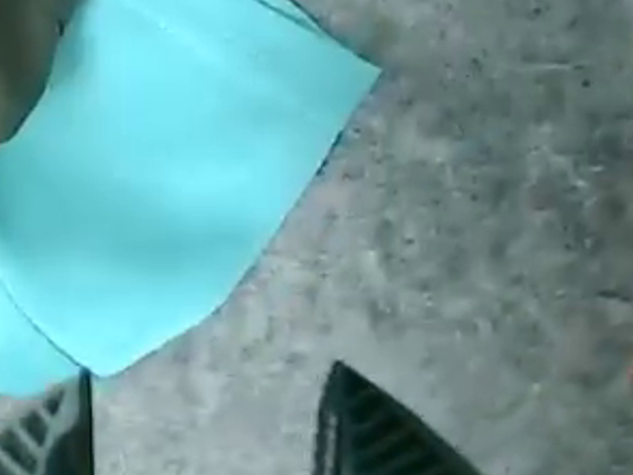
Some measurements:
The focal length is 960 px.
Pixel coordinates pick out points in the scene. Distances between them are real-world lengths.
- Judging from the image, how far is the spot at pixel (358, 26) from the spot at pixel (623, 461)?
- 5.1 in
- Give me the direct distance from the spot at pixel (39, 73) to the spot at pixel (522, 69).
- 4.5 in
- Which of these two is further from the camera: the spot at pixel (39, 73), the spot at pixel (448, 133)?
- The spot at pixel (448, 133)
- what is distance between the spot at pixel (492, 105) and the spot at pixel (448, 133)
- 0.5 in
- How far back from the lens is the spot at pixel (492, 105)?
- 9.5 in
- Hey, which is nearer the camera, the spot at pixel (112, 354) or the spot at pixel (623, 461)?
- The spot at pixel (112, 354)
